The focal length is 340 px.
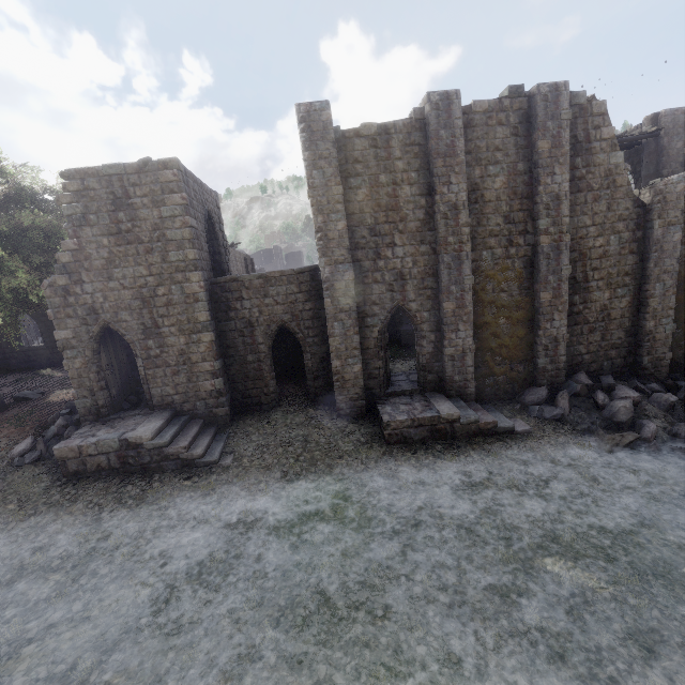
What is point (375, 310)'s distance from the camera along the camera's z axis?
14.9 metres

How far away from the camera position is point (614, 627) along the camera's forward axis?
24.0 ft

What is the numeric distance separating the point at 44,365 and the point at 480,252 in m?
32.2

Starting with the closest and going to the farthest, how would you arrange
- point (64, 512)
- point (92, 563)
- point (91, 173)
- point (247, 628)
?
point (247, 628) < point (92, 563) < point (64, 512) < point (91, 173)

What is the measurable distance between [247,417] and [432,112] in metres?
14.7

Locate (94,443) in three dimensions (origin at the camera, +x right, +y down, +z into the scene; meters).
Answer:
(-8.92, 3.64, 12.33)

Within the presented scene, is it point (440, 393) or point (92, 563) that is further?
point (440, 393)

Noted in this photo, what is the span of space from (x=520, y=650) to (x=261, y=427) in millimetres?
10990

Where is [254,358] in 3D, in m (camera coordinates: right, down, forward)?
(-4.06, 0.71, 15.74)

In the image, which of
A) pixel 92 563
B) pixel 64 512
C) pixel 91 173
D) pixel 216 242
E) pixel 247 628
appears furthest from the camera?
pixel 216 242

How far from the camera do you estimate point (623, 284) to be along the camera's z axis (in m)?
15.4

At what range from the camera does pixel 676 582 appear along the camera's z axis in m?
8.16

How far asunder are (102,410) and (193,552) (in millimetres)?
8122

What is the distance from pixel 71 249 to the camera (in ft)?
43.0

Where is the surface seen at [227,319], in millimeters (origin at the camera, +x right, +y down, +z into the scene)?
(-5139, -1028, 15297)

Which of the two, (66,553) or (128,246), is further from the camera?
(128,246)

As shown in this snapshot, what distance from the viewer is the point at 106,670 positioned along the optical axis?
711 centimetres

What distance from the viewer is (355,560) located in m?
9.28

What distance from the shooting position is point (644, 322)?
50.8 ft

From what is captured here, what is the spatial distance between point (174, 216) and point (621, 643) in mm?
17555

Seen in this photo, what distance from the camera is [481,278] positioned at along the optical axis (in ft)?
48.8

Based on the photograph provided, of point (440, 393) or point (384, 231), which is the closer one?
point (384, 231)

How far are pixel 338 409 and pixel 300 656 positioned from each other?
8.89 m
